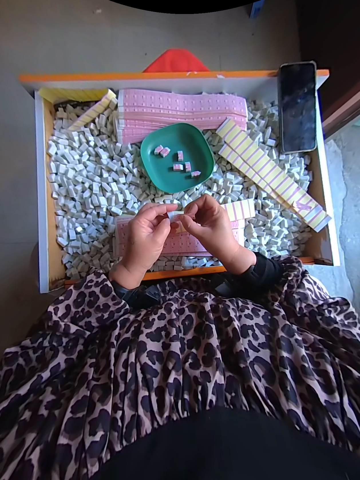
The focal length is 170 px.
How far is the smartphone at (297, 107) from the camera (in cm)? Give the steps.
Edges: (297, 62), (297, 153)
Actual size across the view ≈ 18.5 cm
Apparent size = 153 - 62 = 91 px
Distance = focal length × actual size / apparent size = 170 × 18.5 / 91 = 34.6 cm
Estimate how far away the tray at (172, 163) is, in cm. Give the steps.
Edges: (146, 172), (208, 144)
Actual size across the view ≈ 14.5 cm
Apparent size = √((208 - 146)² + (172 - 144)²) = 68 px
Distance = focal length × actual size / apparent size = 170 × 14.5 / 68 = 36.2 cm
